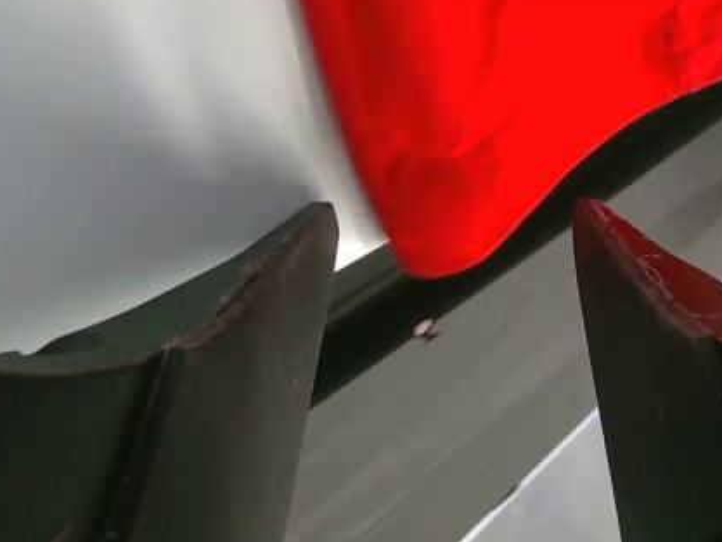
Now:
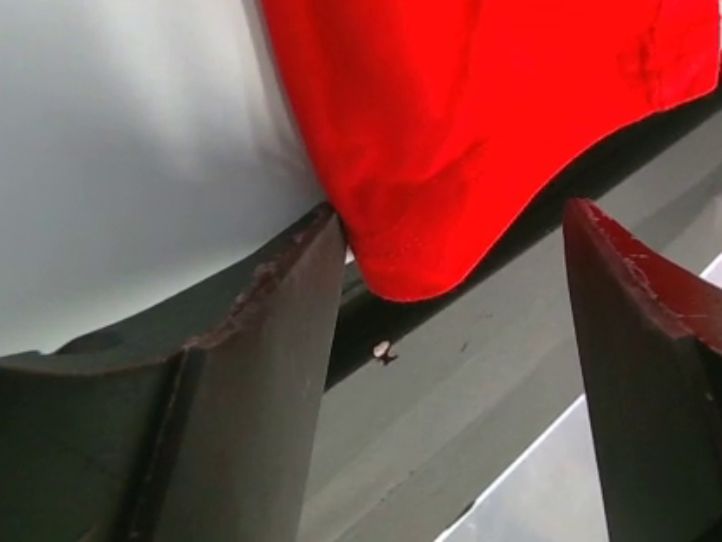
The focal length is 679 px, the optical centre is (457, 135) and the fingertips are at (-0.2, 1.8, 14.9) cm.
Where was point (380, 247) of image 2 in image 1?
[412, 222]
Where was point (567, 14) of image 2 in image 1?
[590, 0]
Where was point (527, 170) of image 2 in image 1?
[555, 151]
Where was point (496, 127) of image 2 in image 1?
[523, 109]
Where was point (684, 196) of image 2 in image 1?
[719, 182]
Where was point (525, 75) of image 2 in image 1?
[550, 59]
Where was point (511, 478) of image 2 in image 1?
[556, 462]
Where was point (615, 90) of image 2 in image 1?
[640, 73]
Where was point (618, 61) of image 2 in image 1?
[643, 45]
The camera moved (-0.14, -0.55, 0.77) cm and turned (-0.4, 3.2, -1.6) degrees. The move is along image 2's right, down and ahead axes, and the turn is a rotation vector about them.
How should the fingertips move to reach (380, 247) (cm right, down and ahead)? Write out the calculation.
In image 1: (412, 222)
Lens distortion: small
Without the rotation = (412, 222) rotated by (0.4, -3.2, 1.6) degrees = (371, 216)
Disparity in y = 216 − 247 = -31 px
Pixels from centre = 216 − 135 = 81 px
Depth = (focal length × move down − pixels from centre × move ahead) ÷ disparity = (679 × (-0.55) − 81 × 0.77) ÷ (-31) = (-373.45 − 62.37) ÷ (-31) = -435.82 ÷ (-31) = 14.1 cm
Right of the camera = (x − centre x) × depth ÷ focal length = (380 − 457) × 14.1 ÷ 679 = -1.6 cm
Down from the camera = (y − centre y) × depth ÷ focal length = (247 − 135) × 14.1 ÷ 679 = 2.3 cm
Offset = (right, down, depth) − fingertips = (-1.6, 2.3, 14.1) − (-0.2, 1.8, 14.9) = (-1.4, 0.5, -0.8) cm
Between the fingers? yes
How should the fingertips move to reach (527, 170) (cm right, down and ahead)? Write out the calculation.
In image 1: (555, 151)
Lens distortion: small
Without the rotation = (555, 151) rotated by (0.4, -3.2, 1.6) degrees = (516, 148)
Disparity in y = 148 − 170 = -22 px
Pixels from centre = 148 − 135 = 13 px
Depth = (focal length × move down − pixels from centre × move ahead) ÷ disparity = (679 × (-0.55) − 13 × 0.77) ÷ (-22) = (-373.45 − 10.01) ÷ (-22) = -383.46 ÷ (-22) = 17.4 cm
Right of the camera = (x − centre x) × depth ÷ focal length = (527 − 457) × 17.4 ÷ 679 = 1.8 cm
Down from the camera = (y − centre y) × depth ÷ focal length = (170 − 135) × 17.4 ÷ 679 = 0.9 cm
Offset = (right, down, depth) − fingertips = (1.8, 0.9, 17.4) − (-0.2, 1.8, 14.9) = (2.0, -0.9, 2.5) cm
Between the fingers? no
